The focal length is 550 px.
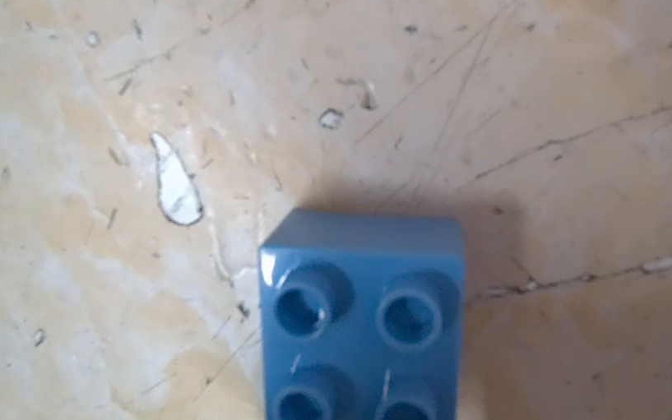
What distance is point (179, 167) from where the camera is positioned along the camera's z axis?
0.352ft

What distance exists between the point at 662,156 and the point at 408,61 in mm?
45

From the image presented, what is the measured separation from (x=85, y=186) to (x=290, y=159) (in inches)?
1.69

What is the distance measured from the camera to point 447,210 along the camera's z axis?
0.327ft

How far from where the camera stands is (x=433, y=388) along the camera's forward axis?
0.283 feet

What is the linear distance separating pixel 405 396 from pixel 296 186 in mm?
41

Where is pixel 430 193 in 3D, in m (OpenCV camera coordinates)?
(0.017, -0.003, 0.100)

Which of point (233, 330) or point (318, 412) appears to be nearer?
point (318, 412)

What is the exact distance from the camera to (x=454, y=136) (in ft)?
0.317

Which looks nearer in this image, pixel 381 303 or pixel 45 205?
pixel 381 303

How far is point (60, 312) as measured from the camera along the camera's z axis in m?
0.120

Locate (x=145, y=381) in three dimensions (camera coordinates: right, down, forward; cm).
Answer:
(-4.1, 3.5, 12.1)

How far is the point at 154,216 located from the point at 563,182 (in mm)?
77

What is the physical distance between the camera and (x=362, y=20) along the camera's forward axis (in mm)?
95

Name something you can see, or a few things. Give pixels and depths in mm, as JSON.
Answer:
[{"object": "loose blue eight-stud brick", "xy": [360, 413], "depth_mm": 89}]

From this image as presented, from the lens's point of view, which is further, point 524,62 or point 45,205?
point 45,205

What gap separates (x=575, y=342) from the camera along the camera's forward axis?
3.99 inches

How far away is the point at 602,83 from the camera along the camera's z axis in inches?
3.56
